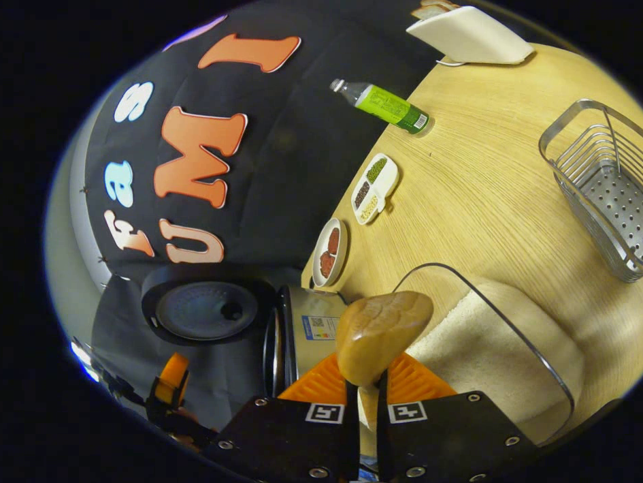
### Between pixel column 466, row 206 and pixel column 262, row 174, which is at greater depth?
pixel column 262, row 174

### Given 500 mm, is pixel column 435, row 231 nearer the camera than that? (yes/no)
yes

### distance camera pixel column 427, row 136
(Unit: millimeters) A rough figure will do.
roughly 333 mm

### Distance from camera to pixel column 208, row 317 minus distance to pixel column 486, row 169: what is it? (Unit: millimeters) A rough figure will do.
roughly 153 mm

### Please compute the straight-line distance between pixel column 412, row 393 and pixel column 262, row 174. (Unit: millimeters) A rough figure will do.
roughly 696 mm

